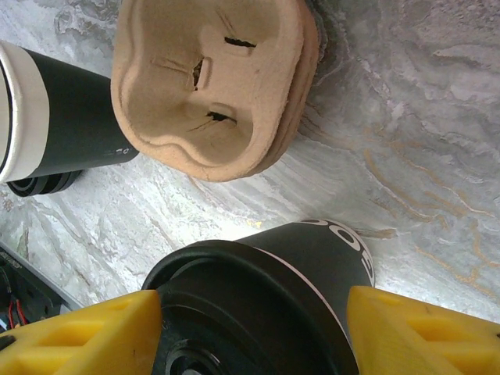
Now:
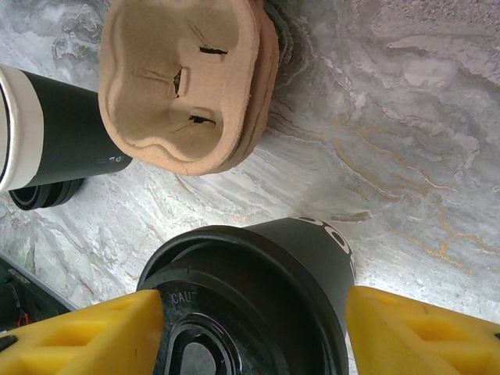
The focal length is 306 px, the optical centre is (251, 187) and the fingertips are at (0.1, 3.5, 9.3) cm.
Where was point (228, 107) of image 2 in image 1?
[261, 111]
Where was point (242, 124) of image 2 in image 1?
[275, 132]
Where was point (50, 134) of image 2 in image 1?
[55, 124]
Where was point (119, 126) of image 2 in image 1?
[133, 119]
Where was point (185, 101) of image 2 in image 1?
[204, 95]
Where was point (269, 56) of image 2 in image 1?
[309, 57]
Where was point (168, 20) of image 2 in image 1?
[194, 5]
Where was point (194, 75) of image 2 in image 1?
[216, 67]
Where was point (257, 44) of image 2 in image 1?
[300, 44]
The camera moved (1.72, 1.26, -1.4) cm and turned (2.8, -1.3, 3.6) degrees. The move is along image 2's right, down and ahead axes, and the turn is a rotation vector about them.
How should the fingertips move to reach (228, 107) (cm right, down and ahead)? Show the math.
Same point in image 1: (261, 111)
Lens distortion: small
Corrected for the turn = (261, 111) rotated by (-2.8, 1.3, -3.6) degrees = (264, 126)
Disparity in x = 264 - 228 = 36 px
Pixels from centre = 264 - 251 = 13 px
Depth = (focal length * move right - pixels from centre * move ahead) / disparity = (306 * 1.72 - 13 * (-1.4)) / 36 = (526.32 - (-18.2)) / 36 = 544.52 / 36 = 15.1 cm
Right of the camera = (x - centre x) * depth / focal length = (228 - 251) * 15.1 / 306 = -1.1 cm
Down from the camera = (y - centre y) * depth / focal length = (107 - 187) * 15.1 / 306 = -3.9 cm
Offset = (right, down, depth) - fingertips = (-1.1, -3.9, 15.1) - (0.1, 3.5, 9.3) = (-1.2, -7.4, 5.8) cm
Between the fingers? no
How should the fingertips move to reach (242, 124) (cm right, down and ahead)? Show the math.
Same point in image 1: (275, 132)
Lens distortion: small
Corrected for the turn = (275, 132) rotated by (-2.8, 1.3, -3.6) degrees = (279, 146)
Disparity in x = 279 - 242 = 37 px
Pixels from centre = 279 - 251 = 28 px
Depth = (focal length * move right - pixels from centre * move ahead) / disparity = (306 * 1.72 - 28 * (-1.4)) / 37 = (526.32 - (-39.2)) / 37 = 565.52 / 37 = 15.3 cm
Right of the camera = (x - centre x) * depth / focal length = (242 - 251) * 15.3 / 306 = -0.5 cm
Down from the camera = (y - centre y) * depth / focal length = (124 - 187) * 15.3 / 306 = -3.2 cm
Offset = (right, down, depth) - fingertips = (-0.5, -3.2, 15.3) - (0.1, 3.5, 9.3) = (-0.6, -6.7, 6.0) cm
Between the fingers? no
